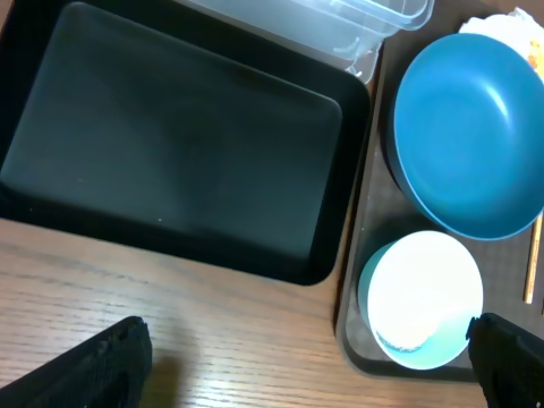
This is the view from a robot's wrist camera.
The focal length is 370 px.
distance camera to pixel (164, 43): 12.6 in
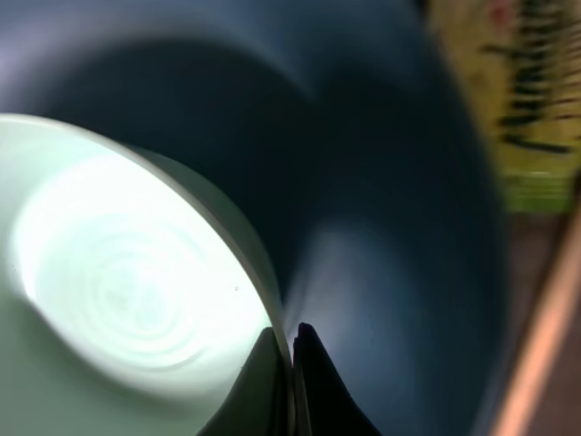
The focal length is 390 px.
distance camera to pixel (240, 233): 4.9 in
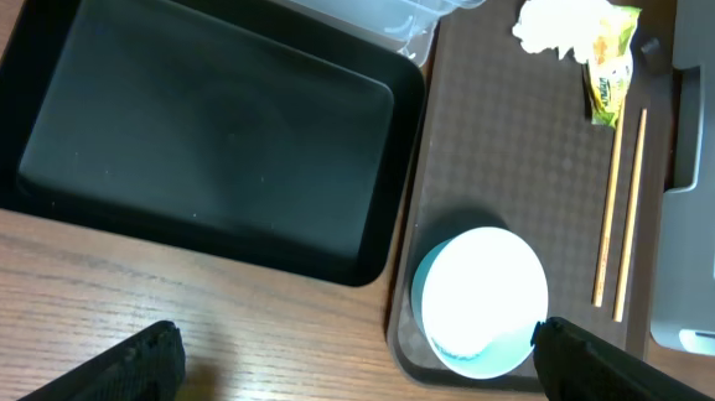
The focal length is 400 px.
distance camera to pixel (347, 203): 13.3 in
